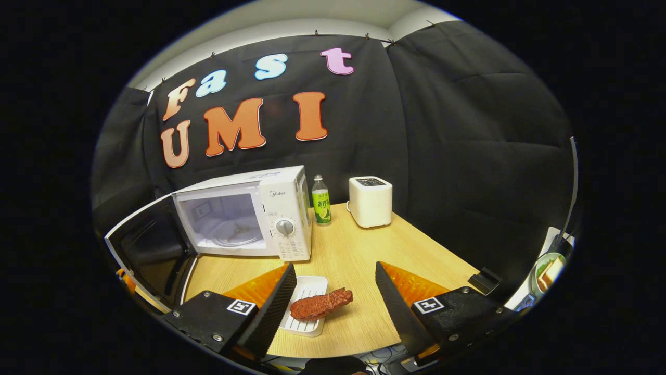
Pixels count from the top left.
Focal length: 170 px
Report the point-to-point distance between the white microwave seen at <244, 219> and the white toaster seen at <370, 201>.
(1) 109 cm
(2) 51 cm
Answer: (2)
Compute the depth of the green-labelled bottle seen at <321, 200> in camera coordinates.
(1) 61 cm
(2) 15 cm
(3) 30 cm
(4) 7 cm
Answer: (1)
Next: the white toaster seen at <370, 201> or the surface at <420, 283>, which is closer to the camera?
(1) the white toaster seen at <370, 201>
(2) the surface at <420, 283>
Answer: (2)
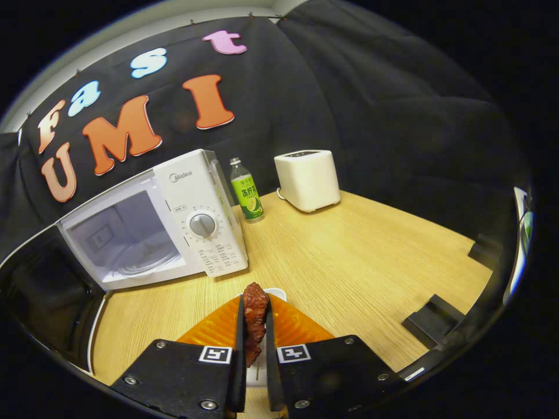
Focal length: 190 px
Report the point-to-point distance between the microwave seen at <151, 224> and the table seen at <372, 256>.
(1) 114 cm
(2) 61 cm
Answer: (2)
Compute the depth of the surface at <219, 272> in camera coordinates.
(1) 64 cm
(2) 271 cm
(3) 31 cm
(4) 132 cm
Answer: (3)
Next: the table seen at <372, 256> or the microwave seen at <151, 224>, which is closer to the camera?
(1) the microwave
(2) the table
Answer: (2)
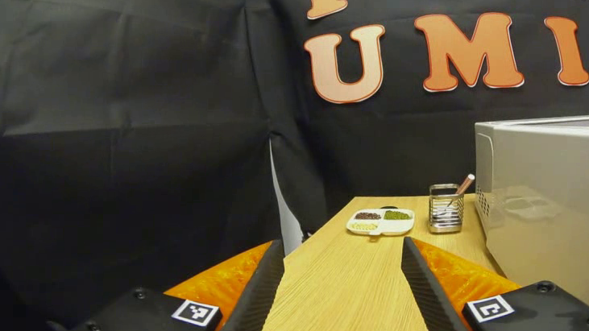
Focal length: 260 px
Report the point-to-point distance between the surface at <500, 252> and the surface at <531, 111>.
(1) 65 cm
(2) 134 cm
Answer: (1)
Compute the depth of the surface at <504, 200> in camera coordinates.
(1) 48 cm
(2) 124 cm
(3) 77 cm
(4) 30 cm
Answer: (4)
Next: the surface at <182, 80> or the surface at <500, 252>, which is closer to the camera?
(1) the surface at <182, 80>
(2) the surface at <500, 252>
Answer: (2)
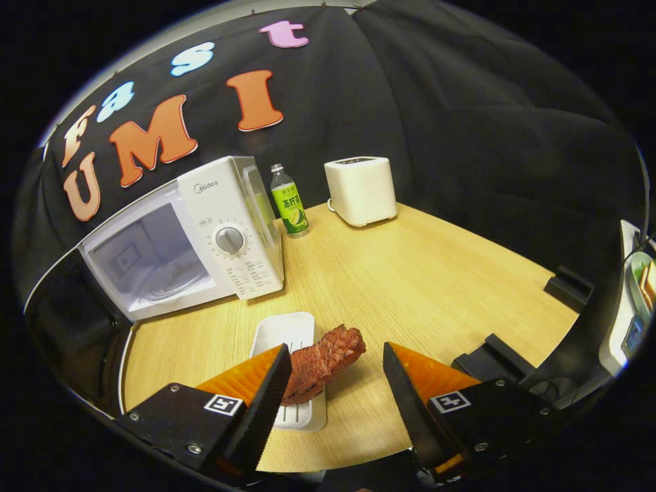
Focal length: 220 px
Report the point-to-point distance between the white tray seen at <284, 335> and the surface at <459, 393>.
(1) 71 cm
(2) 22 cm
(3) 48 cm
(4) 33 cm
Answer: (2)
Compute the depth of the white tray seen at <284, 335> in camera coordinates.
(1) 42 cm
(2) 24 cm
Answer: (2)
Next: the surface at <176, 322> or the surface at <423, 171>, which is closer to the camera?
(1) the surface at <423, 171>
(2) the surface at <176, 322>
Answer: (2)
